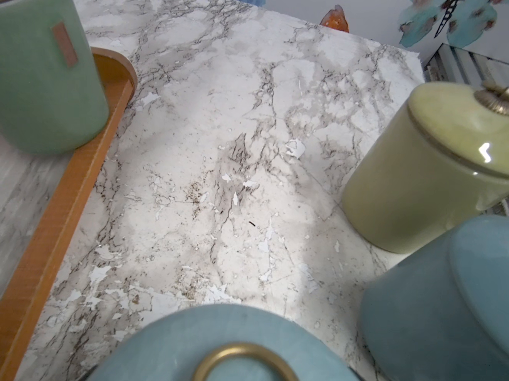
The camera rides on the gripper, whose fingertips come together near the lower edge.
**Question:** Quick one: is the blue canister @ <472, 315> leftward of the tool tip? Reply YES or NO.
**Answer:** NO

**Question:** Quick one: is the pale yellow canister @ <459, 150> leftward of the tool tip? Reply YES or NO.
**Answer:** NO

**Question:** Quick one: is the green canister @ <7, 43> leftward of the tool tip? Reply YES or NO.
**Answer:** YES

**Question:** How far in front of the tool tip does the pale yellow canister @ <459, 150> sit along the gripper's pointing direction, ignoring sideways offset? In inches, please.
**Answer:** 2.9

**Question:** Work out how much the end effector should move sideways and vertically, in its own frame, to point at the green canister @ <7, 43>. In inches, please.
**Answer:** left: 3.9, then up: 4.2

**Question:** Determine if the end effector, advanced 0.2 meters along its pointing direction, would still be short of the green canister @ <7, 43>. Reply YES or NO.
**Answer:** NO

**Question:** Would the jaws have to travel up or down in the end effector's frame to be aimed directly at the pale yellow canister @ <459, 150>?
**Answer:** up

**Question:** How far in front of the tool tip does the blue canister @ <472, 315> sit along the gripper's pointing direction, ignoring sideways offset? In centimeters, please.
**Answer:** 1.3

